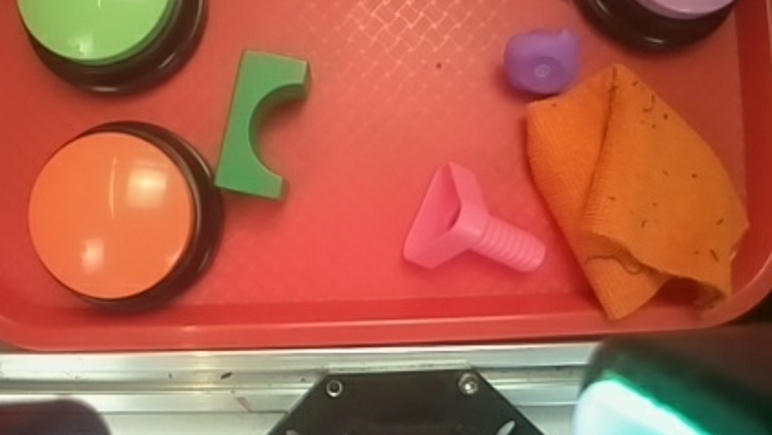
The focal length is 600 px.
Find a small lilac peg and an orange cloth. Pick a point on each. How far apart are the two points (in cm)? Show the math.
Small lilac peg: at (542, 57), depth ≈ 25.8 cm
Orange cloth: at (637, 187), depth ≈ 25.4 cm
Difference across the image ≈ 6.9 cm
Depth difference = 25.8 - 25.4 = 0.4 cm
Straight-line distance = √(difference across the image² + depth difference²) = √(6.9² + 0.4²) = 6.9 cm
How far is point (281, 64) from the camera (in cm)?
25.9
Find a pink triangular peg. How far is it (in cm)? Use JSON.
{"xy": [466, 225], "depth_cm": 24.3}
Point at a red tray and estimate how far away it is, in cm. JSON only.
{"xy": [349, 293], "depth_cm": 28.4}
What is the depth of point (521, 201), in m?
0.284
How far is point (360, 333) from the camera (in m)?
0.277
